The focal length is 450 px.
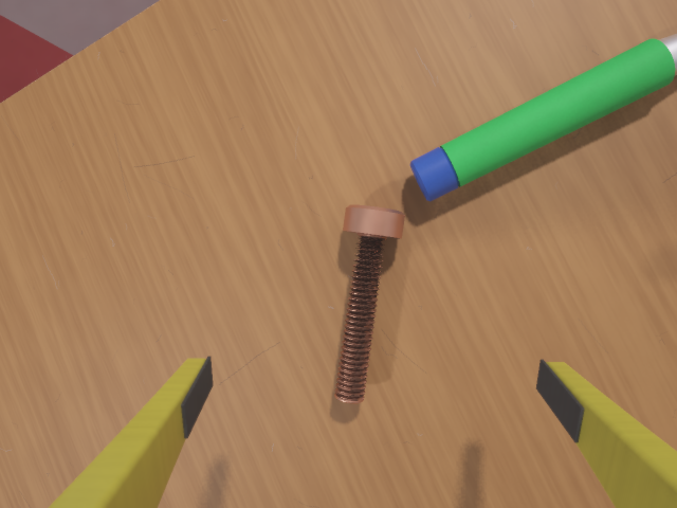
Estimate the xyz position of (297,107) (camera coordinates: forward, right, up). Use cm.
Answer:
(19.1, -1.7, 6.2)

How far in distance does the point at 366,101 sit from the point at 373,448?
5.58 inches

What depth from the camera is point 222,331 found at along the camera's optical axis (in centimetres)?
19.8

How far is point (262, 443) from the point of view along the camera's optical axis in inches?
7.67

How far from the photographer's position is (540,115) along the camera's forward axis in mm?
157

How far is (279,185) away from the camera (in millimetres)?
193

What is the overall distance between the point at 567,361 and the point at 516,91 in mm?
105

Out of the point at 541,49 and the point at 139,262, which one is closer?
the point at 541,49

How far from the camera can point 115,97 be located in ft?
0.679

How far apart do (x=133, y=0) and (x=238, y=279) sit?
641 millimetres

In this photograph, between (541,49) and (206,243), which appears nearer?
(541,49)

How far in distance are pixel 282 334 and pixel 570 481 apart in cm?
12.4

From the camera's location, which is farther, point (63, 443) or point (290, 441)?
point (63, 443)

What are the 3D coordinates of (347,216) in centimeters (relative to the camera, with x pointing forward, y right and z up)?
(16.9, 0.3, 1.4)

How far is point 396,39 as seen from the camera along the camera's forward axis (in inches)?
7.21

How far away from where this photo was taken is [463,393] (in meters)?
0.179

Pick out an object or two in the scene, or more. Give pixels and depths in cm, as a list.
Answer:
- marker (548, 116): 15.7 cm
- bolt (363, 294): 17.1 cm

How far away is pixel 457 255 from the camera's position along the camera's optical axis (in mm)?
179
